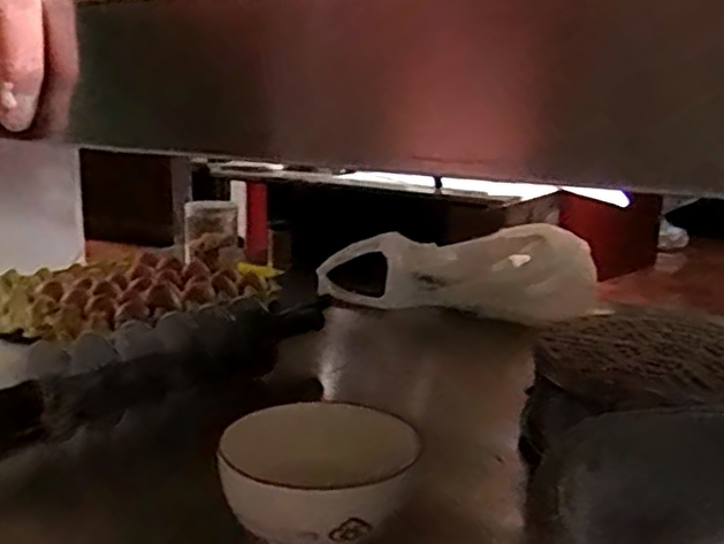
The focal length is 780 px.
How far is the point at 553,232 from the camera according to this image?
1.10 metres

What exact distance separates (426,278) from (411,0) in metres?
0.52

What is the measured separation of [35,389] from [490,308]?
25.62 inches

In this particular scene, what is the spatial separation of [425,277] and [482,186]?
393mm

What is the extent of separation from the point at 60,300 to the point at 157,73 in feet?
1.10

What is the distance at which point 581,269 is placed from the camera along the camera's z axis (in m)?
1.08

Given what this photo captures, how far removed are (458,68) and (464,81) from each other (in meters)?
0.01

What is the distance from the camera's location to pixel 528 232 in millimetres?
1142

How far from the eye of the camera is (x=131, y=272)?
3.577ft

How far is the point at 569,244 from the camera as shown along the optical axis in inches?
43.34

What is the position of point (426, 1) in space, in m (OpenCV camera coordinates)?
(0.057, -0.237, 0.691)

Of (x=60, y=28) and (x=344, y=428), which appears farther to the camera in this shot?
(x=344, y=428)

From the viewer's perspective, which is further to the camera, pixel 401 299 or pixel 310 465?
pixel 401 299

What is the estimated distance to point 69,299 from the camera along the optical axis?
957mm

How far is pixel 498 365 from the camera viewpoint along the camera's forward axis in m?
1.09

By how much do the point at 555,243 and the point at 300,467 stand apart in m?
0.69

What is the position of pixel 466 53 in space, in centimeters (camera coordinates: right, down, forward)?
(8.9, -18.5, 66.3)

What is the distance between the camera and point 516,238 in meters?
1.14

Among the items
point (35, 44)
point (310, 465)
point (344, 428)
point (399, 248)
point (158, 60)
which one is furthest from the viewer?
point (399, 248)

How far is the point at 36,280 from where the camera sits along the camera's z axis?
39.98 inches

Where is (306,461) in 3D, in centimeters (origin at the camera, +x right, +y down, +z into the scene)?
(-3.6, 12.3, 50.7)

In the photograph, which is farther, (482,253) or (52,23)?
(482,253)

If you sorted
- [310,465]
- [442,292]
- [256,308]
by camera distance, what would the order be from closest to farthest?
[310,465] < [256,308] < [442,292]
